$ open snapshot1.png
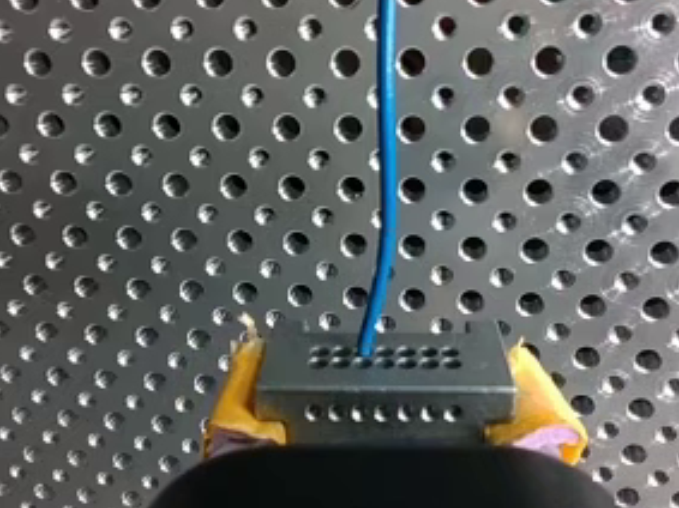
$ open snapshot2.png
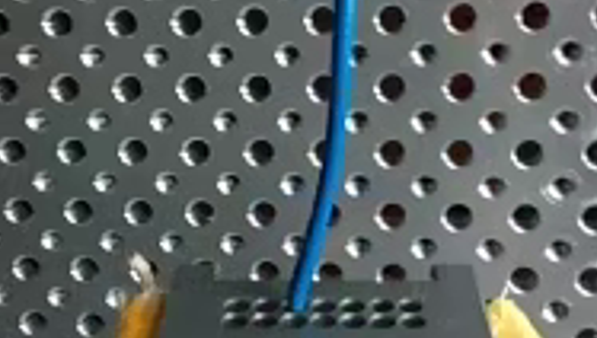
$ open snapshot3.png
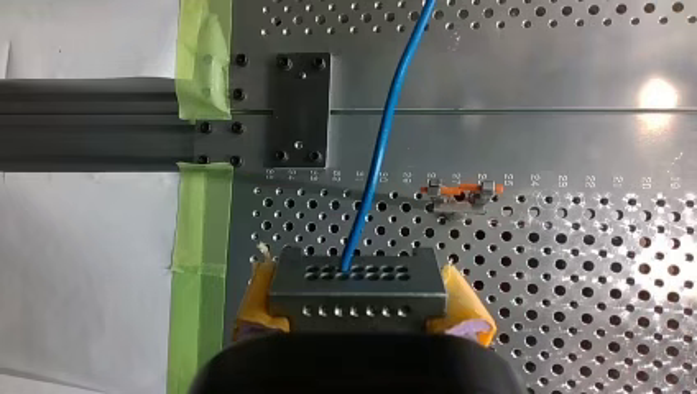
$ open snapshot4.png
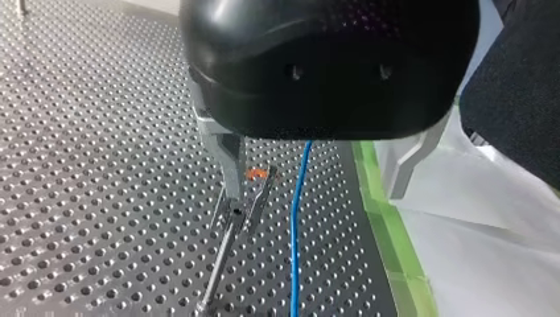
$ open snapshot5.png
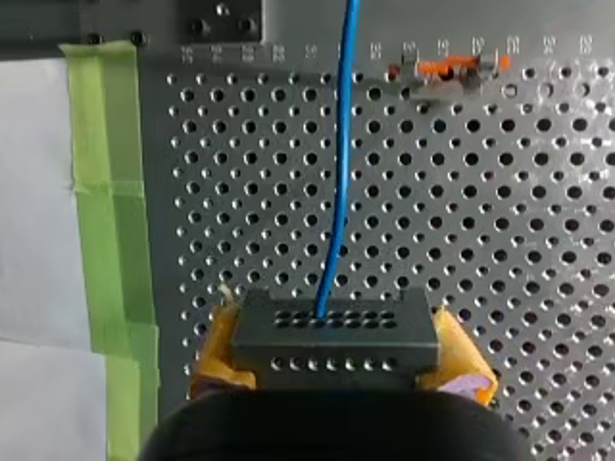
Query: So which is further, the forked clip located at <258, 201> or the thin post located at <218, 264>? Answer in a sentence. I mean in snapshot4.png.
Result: Looking at the forked clip located at <258, 201> and the thin post located at <218, 264>, the one further back is the thin post.
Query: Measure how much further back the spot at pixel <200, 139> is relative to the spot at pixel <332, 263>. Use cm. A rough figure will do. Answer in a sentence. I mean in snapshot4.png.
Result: From the camera, the spot at pixel <200, 139> is more distant than the spot at pixel <332, 263> by 10 centimeters.
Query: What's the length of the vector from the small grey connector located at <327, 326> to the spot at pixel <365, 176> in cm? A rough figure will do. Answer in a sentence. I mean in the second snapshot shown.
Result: The estimated distance from the spot at pixel <365, 176> to the small grey connector located at <327, 326> is 17 centimeters.
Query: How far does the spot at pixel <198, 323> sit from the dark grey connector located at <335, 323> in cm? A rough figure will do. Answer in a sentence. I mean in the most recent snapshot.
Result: The distance separating the dark grey connector located at <335, 323> and the spot at pixel <198, 323> is roughly 30 centimeters.
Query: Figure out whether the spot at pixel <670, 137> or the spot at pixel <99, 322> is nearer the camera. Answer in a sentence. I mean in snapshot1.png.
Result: Comparing the spot at pixel <99, 322> with the spot at pixel <670, 137>, the nearer to the camera is the spot at pixel <670, 137>.
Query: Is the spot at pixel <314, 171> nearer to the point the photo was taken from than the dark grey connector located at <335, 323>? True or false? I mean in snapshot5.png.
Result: false
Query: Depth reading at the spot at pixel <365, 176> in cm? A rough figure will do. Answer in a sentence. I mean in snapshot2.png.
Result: The camera's distance to the spot at pixel <365, 176> comes out to 29 centimeters.
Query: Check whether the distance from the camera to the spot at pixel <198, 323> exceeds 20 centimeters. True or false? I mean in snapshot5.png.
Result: true
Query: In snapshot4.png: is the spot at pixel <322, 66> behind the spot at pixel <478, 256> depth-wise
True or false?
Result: false
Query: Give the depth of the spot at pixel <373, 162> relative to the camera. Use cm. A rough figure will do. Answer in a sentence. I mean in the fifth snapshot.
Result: The spot at pixel <373, 162> appears at a camera distance of 37 centimeters.
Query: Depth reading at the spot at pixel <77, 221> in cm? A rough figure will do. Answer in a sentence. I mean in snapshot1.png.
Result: The distance between the lens and the spot at pixel <77, 221> is 26 centimeters.
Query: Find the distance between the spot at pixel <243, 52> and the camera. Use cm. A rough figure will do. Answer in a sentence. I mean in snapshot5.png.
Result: The photo places the spot at pixel <243, 52> at a depth of 37 centimeters.
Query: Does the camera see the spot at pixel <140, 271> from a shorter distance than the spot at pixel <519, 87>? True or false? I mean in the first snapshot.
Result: false
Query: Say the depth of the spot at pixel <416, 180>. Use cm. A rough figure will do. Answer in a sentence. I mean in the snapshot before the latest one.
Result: The spot at pixel <416, 180> appears at a camera distance of 63 centimeters.
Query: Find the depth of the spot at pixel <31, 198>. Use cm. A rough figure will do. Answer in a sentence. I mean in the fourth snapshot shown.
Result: The spot at pixel <31, 198> is at a depth of 38 centimeters.
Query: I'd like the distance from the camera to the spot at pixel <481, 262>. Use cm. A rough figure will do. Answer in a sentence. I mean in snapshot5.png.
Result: The z-distance from the camera to the spot at pixel <481, 262> is 36 centimeters.
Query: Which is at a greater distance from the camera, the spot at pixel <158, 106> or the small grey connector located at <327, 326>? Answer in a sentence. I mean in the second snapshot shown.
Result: Depth comparison of the spot at pixel <158, 106> and the small grey connector located at <327, 326>: the farther is the spot at pixel <158, 106>.
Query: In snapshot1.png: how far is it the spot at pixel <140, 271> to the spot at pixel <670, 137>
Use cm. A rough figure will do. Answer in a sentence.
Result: The spot at pixel <670, 137> lies at a distance from the spot at pixel <140, 271> of about 18 centimeters.
